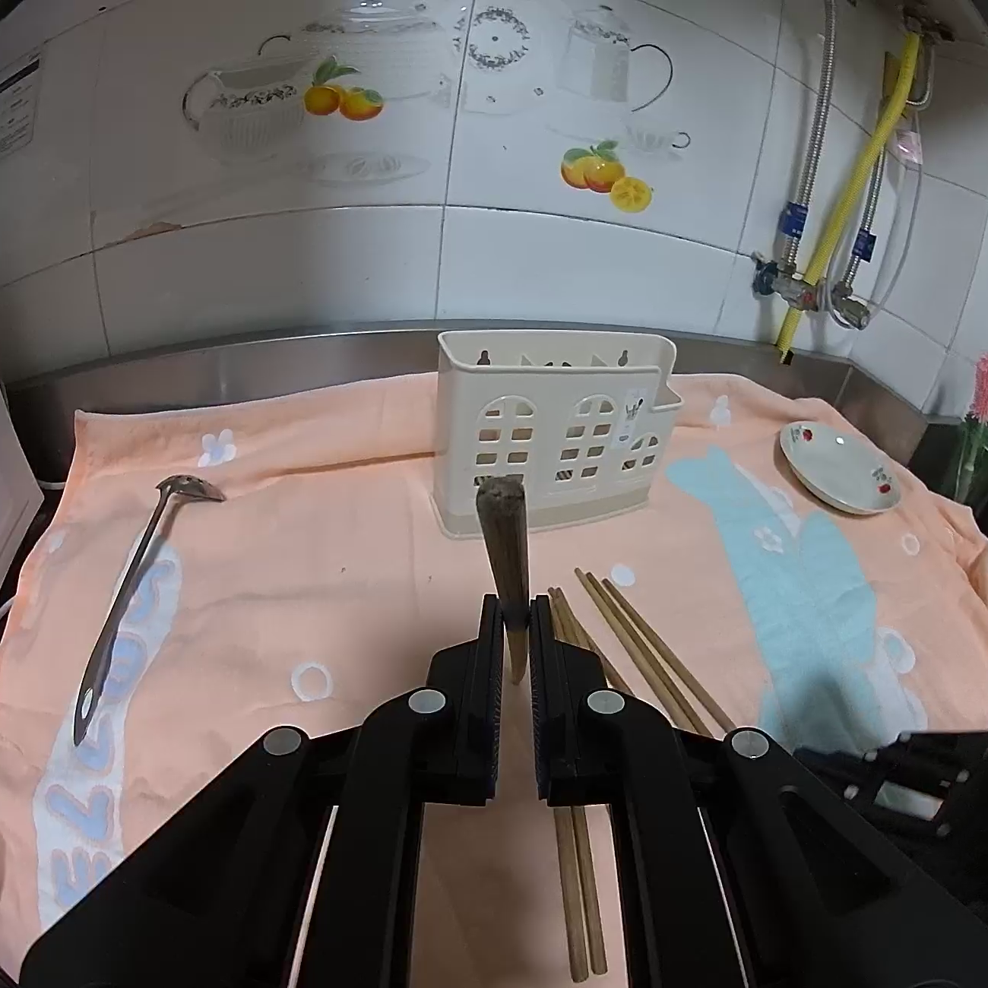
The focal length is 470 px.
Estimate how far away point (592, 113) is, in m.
0.311
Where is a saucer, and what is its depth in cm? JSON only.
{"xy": [839, 468], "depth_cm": 51.3}
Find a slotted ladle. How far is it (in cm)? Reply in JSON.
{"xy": [122, 598], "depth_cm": 23.6}
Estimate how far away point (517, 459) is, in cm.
32.4
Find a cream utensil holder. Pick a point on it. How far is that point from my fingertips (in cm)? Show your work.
Where the fingertips would meet: at (516, 613), depth ≈ 13.1 cm
Cream utensil holder: at (557, 433), depth ≈ 31.9 cm
Ahead = object depth - fingertip depth = 31.9 - 13.1 = 18.8 cm
Right of the fingertips ≈ 2.8 cm
Down from the fingertips ≈ -7.5 cm
Straight-line distance = √(ahead² + right² + down²) = √(18.8² + 2.8² + (-7.5)²) = 20.4 cm
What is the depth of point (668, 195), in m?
0.382
